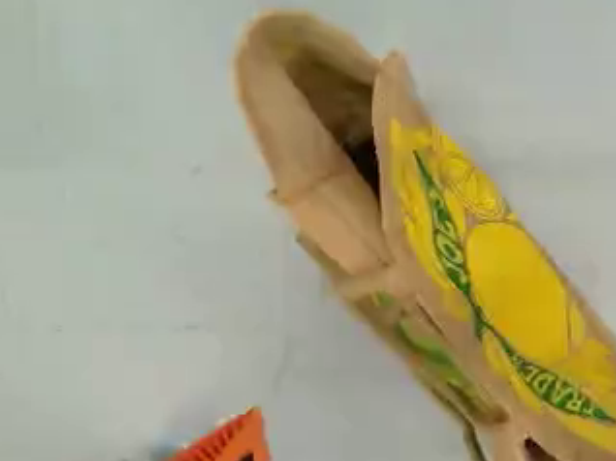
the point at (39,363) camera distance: 72.4 cm
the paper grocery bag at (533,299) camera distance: 46.3 cm
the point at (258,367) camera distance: 65.6 cm
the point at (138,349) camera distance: 69.2 cm
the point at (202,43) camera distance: 62.4 cm
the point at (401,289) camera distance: 30.1 cm
